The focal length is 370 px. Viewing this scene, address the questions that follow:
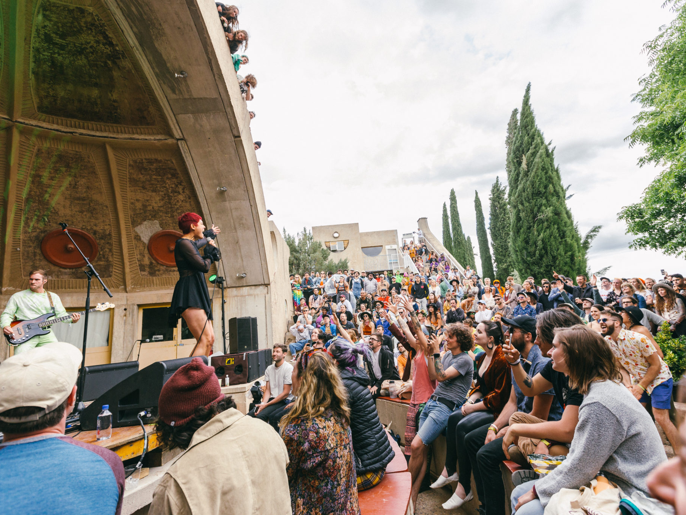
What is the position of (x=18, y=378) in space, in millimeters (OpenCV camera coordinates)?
(-1241, 465, 1479)

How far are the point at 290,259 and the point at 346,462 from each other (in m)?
23.3

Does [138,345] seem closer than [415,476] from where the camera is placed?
No

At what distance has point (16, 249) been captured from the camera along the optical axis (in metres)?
9.12

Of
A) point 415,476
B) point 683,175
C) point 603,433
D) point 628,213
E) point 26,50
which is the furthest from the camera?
point 628,213

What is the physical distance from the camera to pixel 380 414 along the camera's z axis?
6.79 meters

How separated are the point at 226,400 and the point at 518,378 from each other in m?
2.43

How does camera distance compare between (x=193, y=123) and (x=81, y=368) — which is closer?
(x=81, y=368)

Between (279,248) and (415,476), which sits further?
(279,248)

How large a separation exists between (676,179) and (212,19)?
14742 millimetres

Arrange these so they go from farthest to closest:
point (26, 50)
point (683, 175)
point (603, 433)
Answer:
1. point (683, 175)
2. point (26, 50)
3. point (603, 433)

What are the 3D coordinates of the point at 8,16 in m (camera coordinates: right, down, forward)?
(-6.32, -4.56, 7.31)

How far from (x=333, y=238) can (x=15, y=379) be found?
3423cm

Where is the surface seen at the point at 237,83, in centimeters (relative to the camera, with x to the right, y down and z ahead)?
(-246, -406, 881)

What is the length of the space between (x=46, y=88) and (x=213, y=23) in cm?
419

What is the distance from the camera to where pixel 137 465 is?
9.83ft

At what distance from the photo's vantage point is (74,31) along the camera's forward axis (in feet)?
25.4

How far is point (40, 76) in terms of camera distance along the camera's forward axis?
8.25 meters

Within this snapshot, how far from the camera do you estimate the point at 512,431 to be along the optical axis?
108 inches

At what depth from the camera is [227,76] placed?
317 inches

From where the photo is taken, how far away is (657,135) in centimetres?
1310

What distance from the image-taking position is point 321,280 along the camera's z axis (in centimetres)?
1694

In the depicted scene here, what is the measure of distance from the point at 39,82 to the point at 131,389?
8406 mm
